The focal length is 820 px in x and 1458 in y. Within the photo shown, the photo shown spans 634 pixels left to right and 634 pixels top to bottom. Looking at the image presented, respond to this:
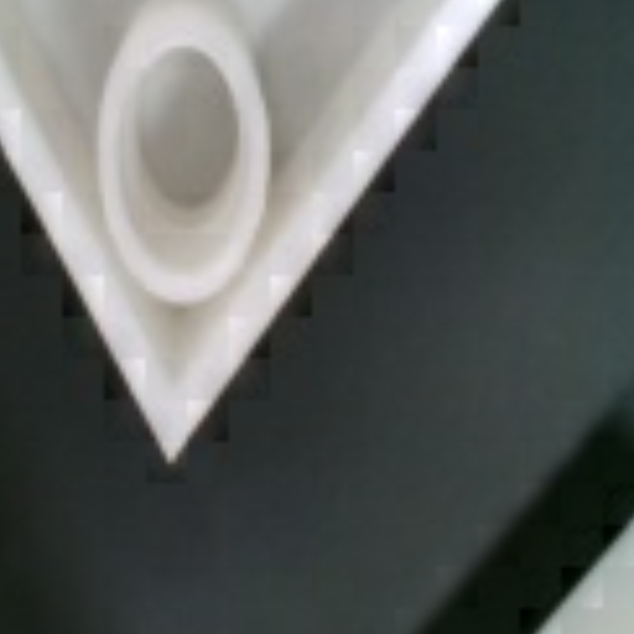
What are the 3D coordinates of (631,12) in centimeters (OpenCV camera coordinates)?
(7.0, -3.8, 19.2)

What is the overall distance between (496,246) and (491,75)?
2.3 centimetres

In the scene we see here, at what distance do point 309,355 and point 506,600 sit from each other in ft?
0.207

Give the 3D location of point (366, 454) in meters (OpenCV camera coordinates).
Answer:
(0.012, 0.019, 0.201)

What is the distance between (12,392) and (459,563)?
0.365 feet

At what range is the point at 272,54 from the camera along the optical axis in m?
0.181

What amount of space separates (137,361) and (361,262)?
59mm

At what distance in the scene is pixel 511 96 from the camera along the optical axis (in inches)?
7.50

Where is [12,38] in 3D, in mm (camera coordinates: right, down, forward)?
(-60, -31, 159)

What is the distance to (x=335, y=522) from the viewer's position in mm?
203

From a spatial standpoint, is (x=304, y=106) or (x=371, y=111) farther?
(x=304, y=106)

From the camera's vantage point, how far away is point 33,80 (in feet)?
0.522

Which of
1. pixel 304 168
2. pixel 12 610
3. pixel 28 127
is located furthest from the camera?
pixel 12 610

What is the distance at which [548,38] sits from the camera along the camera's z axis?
19.0cm

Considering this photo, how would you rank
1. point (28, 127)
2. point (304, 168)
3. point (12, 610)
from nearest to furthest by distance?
1. point (28, 127)
2. point (304, 168)
3. point (12, 610)

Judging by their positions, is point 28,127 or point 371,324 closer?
point 28,127

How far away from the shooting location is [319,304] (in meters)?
0.193

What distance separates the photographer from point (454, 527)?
0.207 metres

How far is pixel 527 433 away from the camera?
20.6cm

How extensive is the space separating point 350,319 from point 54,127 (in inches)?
2.88

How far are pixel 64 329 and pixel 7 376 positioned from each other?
1.5cm

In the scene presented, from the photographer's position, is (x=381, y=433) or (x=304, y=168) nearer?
(x=304, y=168)

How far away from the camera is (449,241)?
19.5 centimetres
